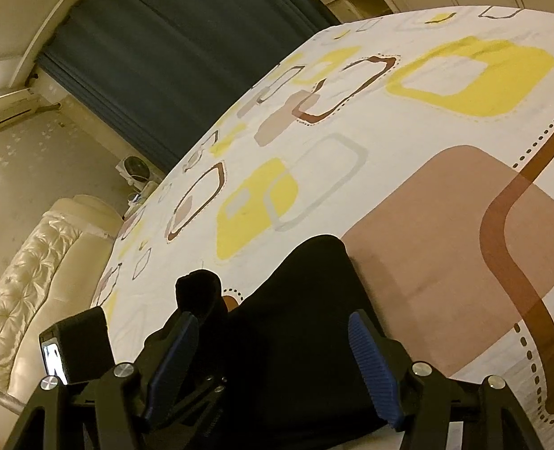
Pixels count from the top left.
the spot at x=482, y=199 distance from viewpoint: 188 millimeters
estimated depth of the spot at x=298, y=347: 194 millimeters
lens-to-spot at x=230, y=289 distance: 372 millimeters
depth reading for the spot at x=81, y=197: 1783 millimeters
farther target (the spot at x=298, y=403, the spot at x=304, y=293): The spot at x=304, y=293
